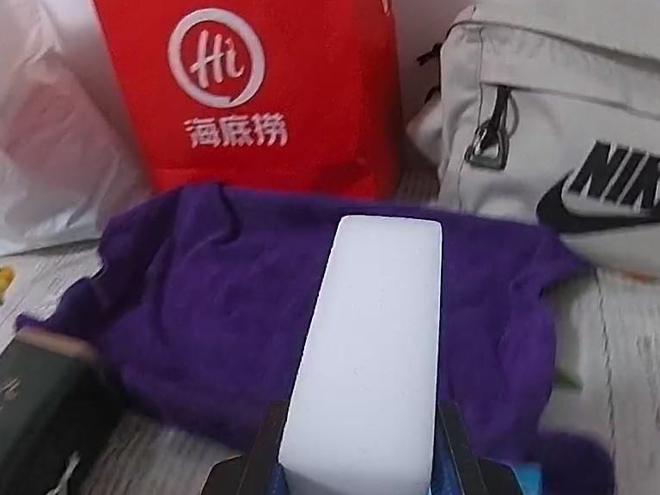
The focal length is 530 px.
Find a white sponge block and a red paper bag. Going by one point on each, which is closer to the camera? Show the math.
White sponge block: at (363, 406), depth ≈ 10.6 cm
Red paper bag: at (248, 21), depth ≈ 35.1 cm
Comparison: 10.6 < 35.1
Closer to the camera: white sponge block
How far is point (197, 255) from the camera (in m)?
0.436
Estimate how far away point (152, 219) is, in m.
0.439
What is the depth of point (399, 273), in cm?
13.3
